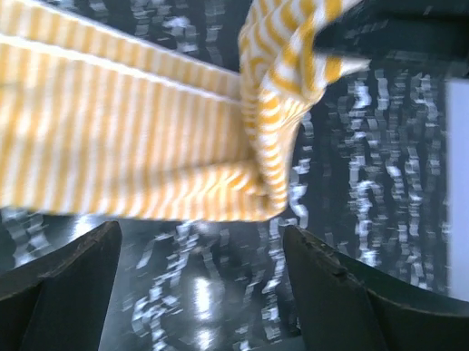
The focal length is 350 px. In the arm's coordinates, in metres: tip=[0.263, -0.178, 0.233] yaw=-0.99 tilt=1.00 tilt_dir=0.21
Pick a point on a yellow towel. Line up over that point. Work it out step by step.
Yellow towel: pixel (48, 112)
Spot straight below the gripper: (89, 214)
Error right in the picture ≈ -0.041 m
Error up in the picture ≈ 0.095 m
Picture right, in the arm's axes = (cos(yaw), sin(yaw)) = (cos(-0.99), sin(-0.99)) = (0.549, -0.836)
Picture up, in the arm's axes = (-sin(yaw), cos(yaw)) = (0.836, 0.549)
Move = error right × picture right + error up × picture up = -0.041 × (0.549, -0.836) + 0.095 × (0.836, 0.549) = (0.057, 0.086) m
Goal = tip + move = (0.263, -0.178) + (0.057, 0.086) = (0.320, -0.092) m
Distance to move = √(0.057² + 0.086²) = 0.103 m
Lined up already (within 0.02 m)? 0.103 ≥ 0.02, so no
